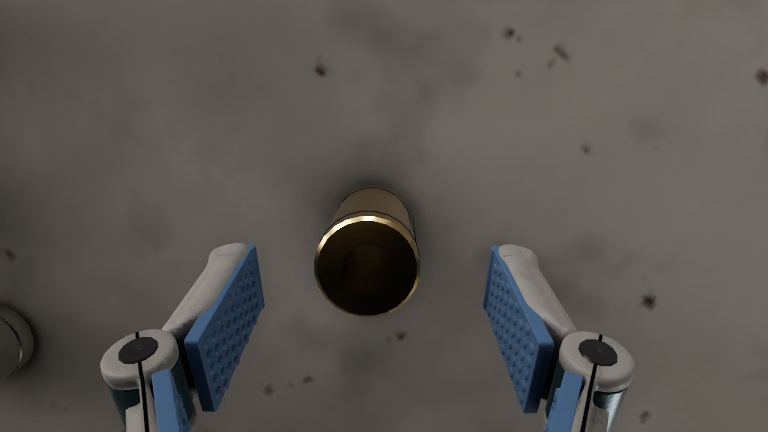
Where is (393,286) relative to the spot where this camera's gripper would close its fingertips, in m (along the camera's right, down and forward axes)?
(0.006, -0.001, 0.001)

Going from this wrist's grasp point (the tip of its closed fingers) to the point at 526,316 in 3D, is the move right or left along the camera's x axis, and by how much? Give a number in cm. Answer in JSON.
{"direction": "right", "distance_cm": 3.9}

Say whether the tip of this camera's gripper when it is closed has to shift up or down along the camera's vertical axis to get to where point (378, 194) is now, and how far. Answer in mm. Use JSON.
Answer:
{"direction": "up", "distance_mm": 32}

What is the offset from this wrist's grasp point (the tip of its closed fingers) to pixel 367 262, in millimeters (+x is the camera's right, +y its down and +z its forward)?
(-3, -5, 31)

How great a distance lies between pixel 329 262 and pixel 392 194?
6.2 centimetres

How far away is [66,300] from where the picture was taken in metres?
0.209

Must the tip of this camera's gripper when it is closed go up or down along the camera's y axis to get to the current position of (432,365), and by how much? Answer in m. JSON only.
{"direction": "down", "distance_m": 0.053}

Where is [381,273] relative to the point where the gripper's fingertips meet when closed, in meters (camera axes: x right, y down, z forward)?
(0.003, -0.003, 0.015)

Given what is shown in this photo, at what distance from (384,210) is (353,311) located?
0.115 feet

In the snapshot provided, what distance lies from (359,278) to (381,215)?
0.026 meters

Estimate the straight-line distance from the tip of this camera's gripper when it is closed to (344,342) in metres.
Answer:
0.091

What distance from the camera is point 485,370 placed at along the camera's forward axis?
0.217 meters

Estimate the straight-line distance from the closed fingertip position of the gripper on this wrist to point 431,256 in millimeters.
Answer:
75

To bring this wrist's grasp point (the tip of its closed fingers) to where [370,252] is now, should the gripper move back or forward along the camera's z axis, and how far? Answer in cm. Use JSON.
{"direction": "forward", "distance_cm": 4.4}

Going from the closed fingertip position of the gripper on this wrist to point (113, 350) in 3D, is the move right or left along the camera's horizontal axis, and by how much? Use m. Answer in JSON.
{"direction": "left", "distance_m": 0.056}

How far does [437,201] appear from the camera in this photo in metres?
0.198

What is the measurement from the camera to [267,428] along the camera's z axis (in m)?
0.225

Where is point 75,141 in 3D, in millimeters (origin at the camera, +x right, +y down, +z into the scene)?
(-140, -34, 193)

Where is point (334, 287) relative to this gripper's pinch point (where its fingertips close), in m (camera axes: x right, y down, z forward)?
(-0.012, -0.001, 0.001)

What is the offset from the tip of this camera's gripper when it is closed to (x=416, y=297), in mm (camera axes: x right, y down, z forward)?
(19, 17, 74)
